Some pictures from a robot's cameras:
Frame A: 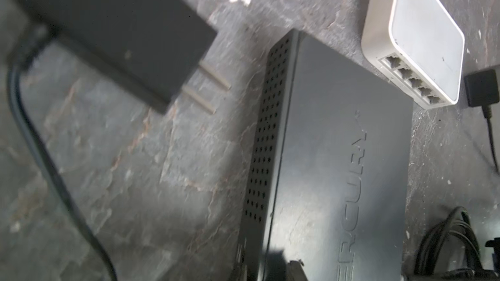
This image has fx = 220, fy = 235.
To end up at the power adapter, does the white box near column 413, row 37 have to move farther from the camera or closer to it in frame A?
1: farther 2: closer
2
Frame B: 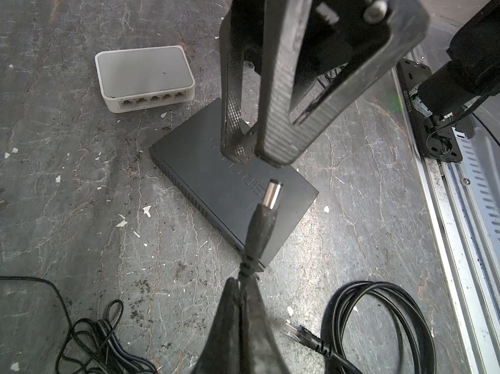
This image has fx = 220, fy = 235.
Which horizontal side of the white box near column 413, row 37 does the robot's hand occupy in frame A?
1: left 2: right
1
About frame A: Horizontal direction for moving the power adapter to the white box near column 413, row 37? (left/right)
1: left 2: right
2
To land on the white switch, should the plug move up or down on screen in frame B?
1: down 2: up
2
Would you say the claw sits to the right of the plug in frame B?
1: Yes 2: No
2
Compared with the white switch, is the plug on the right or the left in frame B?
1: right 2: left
1
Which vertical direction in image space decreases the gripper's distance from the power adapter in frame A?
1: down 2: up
2
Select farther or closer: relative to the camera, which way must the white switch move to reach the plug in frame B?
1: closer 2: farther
1
